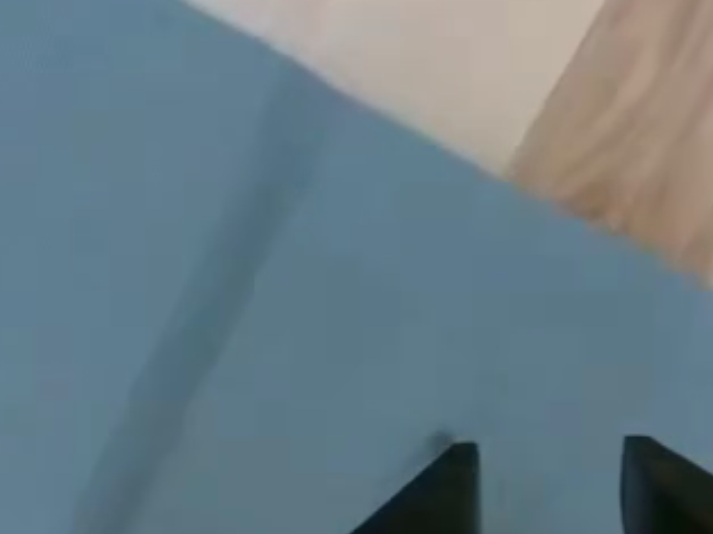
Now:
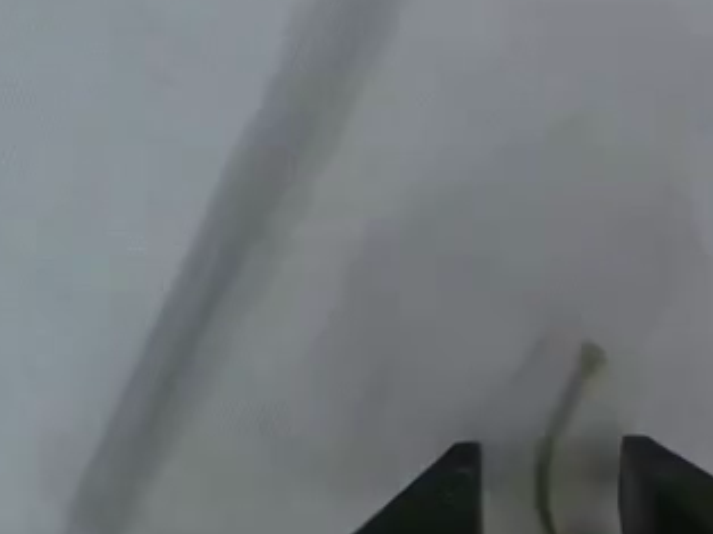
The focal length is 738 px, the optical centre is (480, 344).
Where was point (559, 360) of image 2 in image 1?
[419, 462]
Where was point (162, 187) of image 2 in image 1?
[104, 352]
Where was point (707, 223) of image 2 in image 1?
[520, 355]
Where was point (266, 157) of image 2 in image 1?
[186, 326]
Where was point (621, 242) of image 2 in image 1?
[458, 372]
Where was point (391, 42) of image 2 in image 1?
[278, 239]
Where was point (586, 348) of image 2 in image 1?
[439, 452]
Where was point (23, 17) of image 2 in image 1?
out of view
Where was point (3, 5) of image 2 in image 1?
out of view
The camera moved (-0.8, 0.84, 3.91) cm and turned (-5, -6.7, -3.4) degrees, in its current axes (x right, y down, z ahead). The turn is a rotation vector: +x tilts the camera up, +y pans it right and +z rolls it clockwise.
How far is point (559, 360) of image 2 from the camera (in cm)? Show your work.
In image 1: (419, 462)
Lens distortion: small
Without the rotation = (419, 462) rotated by (5, 6.7, 3.4) degrees = (501, 395)
Parallax in x = 501 − 559 = -58 px
Pixels from centre = 501 − 480 = 21 px
Depth = (focal length × move right − pixels from centre × move ahead) ÷ parallax = (738 × (-0.8) − 21 × 3.91) ÷ (-58) = (-590.4 − 82.11) ÷ (-58) = -672.51 ÷ (-58) = 11.6 cm
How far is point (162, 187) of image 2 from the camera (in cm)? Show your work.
In image 1: (104, 352)
Lens distortion: small
Without the rotation = (104, 352) rotated by (5, 6.7, 3.4) degrees = (208, 270)
Parallax in y = 270 − 187 = 83 px
Pixels from centre = 270 − 344 = -74 px
Depth = (focal length × move down − pixels from centre × move ahead) ÷ parallax = (738 × 0.84 − (-74) × 3.91) ÷ 83 = (619.92 − (-289.34)) ÷ 83 = 909.26 ÷ 83 = 11.0 cm
